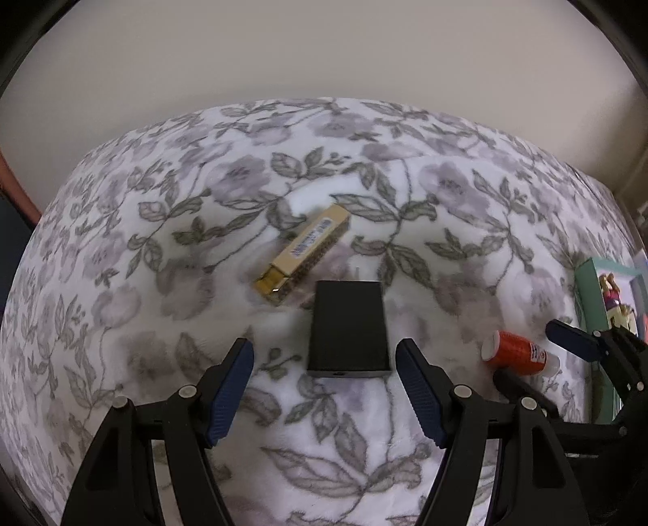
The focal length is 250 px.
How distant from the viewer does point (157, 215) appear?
0.203 m

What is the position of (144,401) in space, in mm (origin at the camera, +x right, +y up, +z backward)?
(-126, -87, -126)

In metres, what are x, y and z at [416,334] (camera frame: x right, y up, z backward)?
(0.060, -0.036, -0.148)

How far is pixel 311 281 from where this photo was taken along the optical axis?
0.167 meters

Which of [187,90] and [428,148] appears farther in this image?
[187,90]

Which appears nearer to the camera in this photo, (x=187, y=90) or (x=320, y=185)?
(x=320, y=185)

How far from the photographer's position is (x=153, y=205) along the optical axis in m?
0.210

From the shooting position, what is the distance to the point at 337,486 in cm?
10.7

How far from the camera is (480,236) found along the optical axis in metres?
0.182

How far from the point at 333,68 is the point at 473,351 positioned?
0.382m

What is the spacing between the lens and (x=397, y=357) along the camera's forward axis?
116 millimetres

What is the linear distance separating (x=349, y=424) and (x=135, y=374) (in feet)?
0.504

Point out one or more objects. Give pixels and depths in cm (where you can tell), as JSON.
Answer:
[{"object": "gold box", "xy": [308, 253], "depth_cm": 15.6}, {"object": "floral blanket", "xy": [182, 194], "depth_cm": 21.3}, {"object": "black flat box", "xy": [348, 328], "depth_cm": 12.5}, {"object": "teal box", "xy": [585, 291]}]

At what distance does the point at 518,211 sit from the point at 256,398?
0.289 m

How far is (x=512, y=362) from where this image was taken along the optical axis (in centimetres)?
11.9

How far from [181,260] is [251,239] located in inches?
2.43

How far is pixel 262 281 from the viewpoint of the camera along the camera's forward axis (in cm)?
14.9
